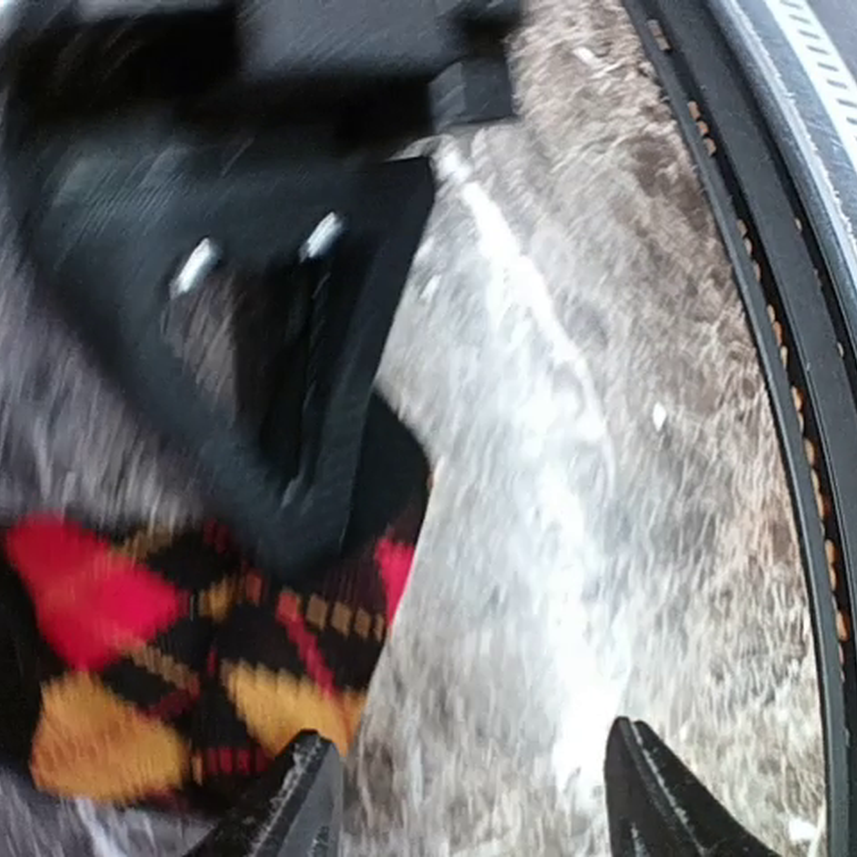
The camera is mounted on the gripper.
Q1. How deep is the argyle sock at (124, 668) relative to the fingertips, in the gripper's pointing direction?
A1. 0.8 inches

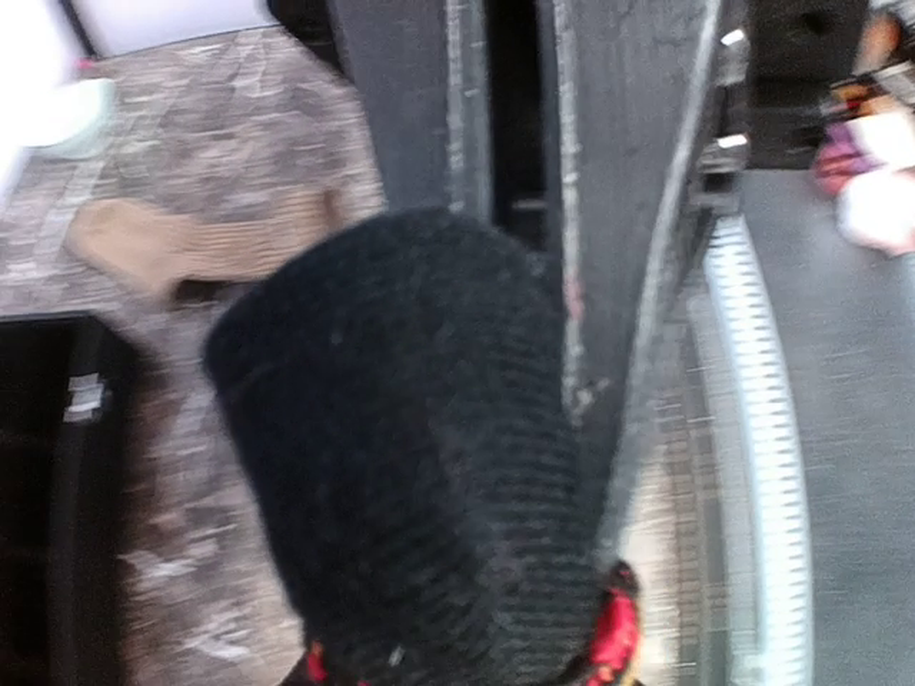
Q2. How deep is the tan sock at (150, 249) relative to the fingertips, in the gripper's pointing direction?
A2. 12.6 inches

